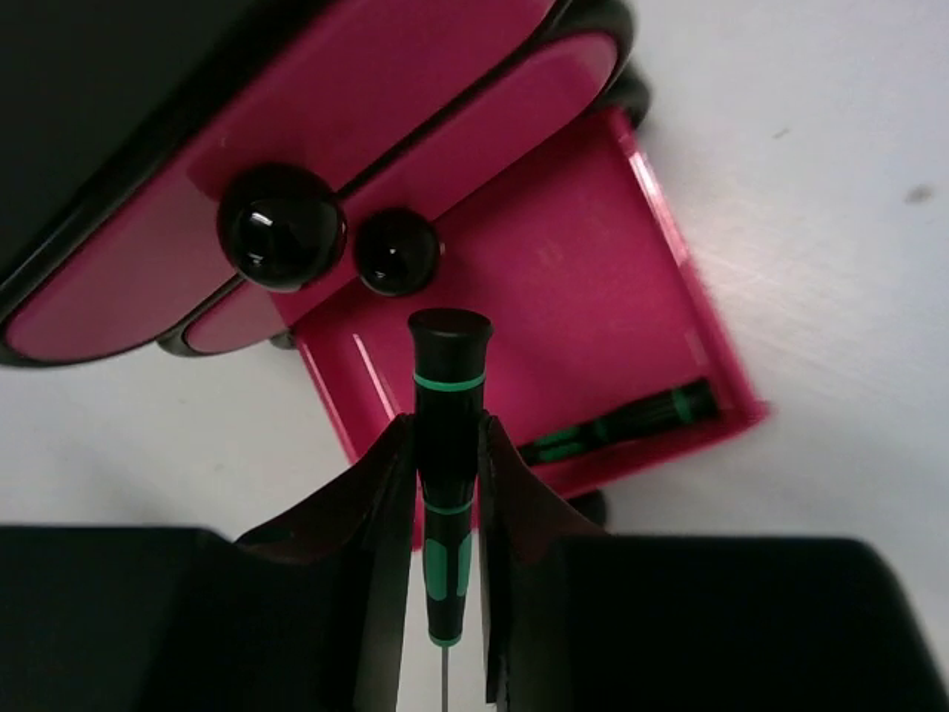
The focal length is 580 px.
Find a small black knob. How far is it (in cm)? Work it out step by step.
Position in the image: (282, 221)
Edge pixels: (250, 170), (310, 281)
Size in the image = sqrt((310 - 250)^2 + (281 - 170)^2) = 126 px
Real size ≈ 2.9 cm
Distance = focal length * real size / size in the image = 580 * 2.9 / 126 = 13.3 cm
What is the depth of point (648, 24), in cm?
25.5
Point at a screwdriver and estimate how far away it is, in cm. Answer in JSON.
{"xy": [450, 337], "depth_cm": 12.7}
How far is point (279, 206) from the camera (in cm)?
13.6
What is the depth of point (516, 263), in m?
0.273
